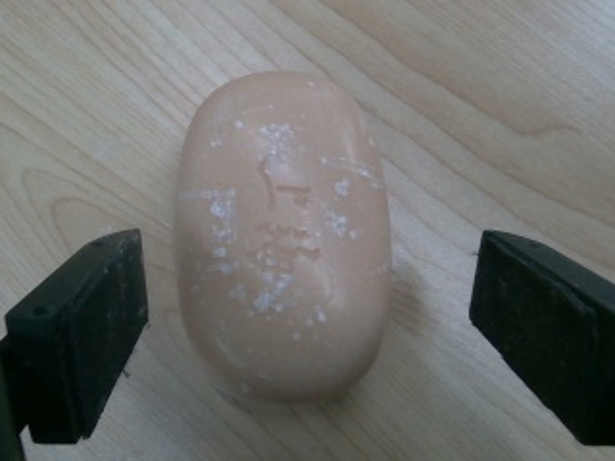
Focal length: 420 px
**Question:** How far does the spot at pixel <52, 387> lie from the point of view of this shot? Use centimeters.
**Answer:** 6.2 centimeters

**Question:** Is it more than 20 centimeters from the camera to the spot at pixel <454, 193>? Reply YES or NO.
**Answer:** NO

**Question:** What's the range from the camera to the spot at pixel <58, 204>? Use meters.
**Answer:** 0.128 meters

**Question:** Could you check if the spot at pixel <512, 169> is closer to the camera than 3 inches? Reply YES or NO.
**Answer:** NO

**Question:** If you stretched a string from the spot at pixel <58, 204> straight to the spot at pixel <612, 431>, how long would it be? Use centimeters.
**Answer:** 14.7 centimeters

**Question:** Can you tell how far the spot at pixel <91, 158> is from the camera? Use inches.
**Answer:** 5.2 inches

